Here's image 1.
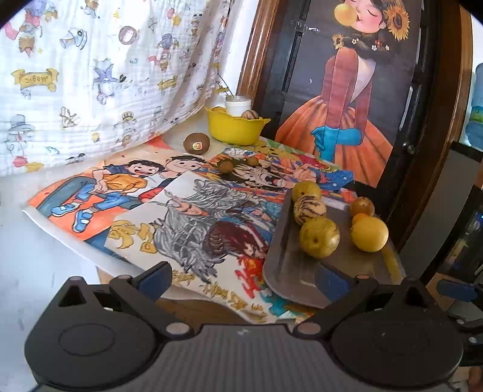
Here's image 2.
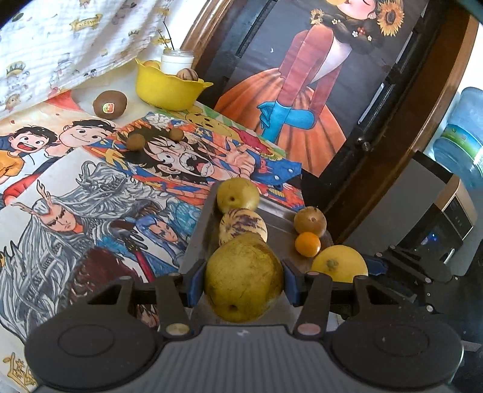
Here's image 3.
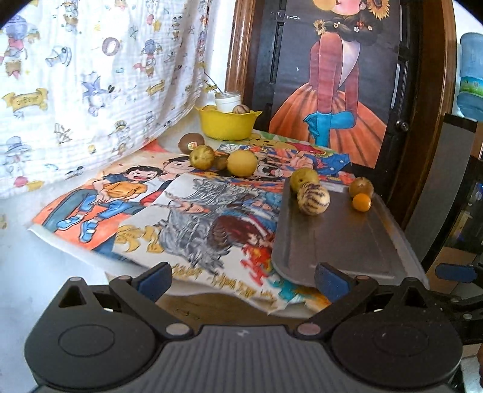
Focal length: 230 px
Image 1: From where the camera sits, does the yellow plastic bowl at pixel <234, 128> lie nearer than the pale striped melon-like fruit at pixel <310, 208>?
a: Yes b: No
b
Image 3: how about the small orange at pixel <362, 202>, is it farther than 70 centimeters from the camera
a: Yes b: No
b
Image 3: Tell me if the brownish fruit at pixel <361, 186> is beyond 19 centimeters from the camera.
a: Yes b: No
a
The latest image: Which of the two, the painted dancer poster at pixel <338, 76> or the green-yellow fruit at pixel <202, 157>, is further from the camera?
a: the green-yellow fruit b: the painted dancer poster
b
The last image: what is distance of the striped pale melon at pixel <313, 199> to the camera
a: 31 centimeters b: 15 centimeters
a
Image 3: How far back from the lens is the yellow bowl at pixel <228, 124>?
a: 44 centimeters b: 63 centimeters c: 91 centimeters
b
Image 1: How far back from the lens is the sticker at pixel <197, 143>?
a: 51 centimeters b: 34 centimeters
a
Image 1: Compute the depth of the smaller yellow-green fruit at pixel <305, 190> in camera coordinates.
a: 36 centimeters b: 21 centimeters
a
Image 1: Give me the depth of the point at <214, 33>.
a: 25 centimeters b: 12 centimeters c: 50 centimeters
c
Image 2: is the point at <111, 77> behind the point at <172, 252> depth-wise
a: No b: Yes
b
